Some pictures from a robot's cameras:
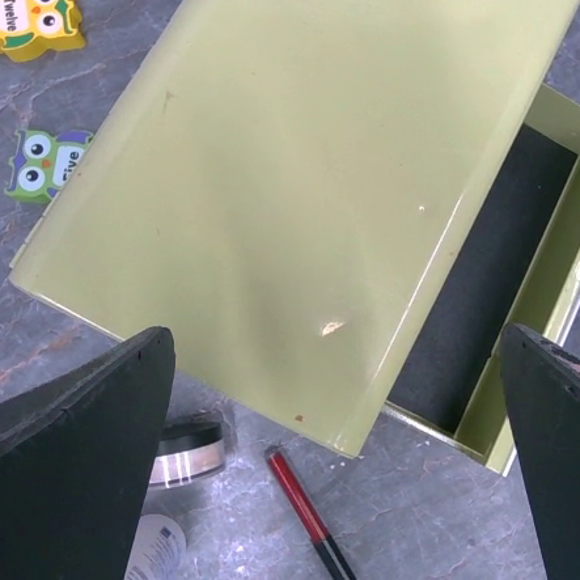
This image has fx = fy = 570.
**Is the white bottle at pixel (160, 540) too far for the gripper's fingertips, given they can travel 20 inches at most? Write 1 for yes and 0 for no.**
0

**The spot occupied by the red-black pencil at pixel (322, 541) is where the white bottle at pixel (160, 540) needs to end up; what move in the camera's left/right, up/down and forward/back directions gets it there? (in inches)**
right: 3.9, then down: 0.5, then forward: 1.0

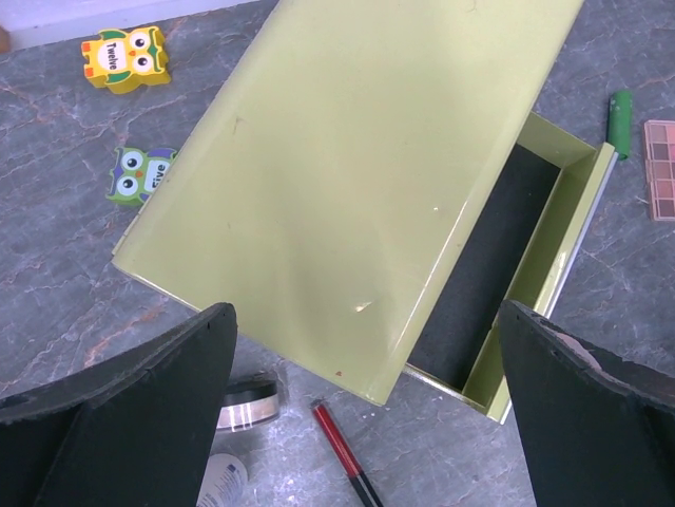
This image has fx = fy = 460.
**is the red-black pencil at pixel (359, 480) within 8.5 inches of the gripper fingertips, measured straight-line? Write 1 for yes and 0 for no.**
0

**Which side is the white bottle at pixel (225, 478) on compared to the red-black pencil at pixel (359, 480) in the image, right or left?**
left

